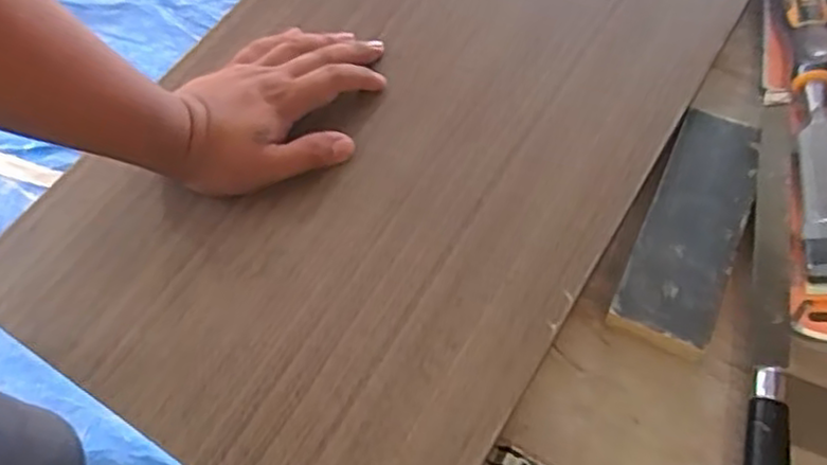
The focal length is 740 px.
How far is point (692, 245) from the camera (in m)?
0.469
